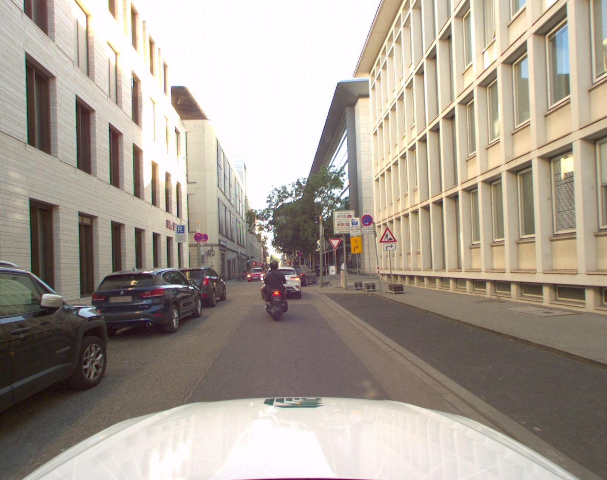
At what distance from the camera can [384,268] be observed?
23.5m

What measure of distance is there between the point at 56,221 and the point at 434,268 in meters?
14.7

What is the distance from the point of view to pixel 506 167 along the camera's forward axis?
1101 centimetres

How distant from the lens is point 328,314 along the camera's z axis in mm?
10814

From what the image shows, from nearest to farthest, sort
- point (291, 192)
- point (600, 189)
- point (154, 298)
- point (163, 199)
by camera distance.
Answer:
point (154, 298)
point (600, 189)
point (163, 199)
point (291, 192)

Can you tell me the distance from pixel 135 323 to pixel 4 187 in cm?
512

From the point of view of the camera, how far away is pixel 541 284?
9938mm

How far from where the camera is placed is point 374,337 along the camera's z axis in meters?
7.42

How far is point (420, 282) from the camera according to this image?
18.5 m

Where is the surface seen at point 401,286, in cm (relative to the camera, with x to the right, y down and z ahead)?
(524, 250, 1931)

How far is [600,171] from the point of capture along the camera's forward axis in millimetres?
8285

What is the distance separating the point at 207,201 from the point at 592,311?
3563 centimetres

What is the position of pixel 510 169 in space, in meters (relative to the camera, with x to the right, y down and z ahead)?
(6.08, -2.03, 10.96)

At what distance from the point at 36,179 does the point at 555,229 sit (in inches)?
564

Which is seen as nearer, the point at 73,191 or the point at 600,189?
the point at 600,189

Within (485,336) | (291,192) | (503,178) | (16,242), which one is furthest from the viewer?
(291,192)

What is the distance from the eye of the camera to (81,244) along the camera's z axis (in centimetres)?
1257

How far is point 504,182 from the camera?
11091 mm

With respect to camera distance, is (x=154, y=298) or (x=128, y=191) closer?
(x=154, y=298)

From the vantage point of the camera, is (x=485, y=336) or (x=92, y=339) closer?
(x=92, y=339)

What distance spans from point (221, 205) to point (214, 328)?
118 feet

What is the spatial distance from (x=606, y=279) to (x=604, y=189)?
202 centimetres

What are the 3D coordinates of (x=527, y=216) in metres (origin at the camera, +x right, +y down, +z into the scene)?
(6.54, -0.65, 10.83)
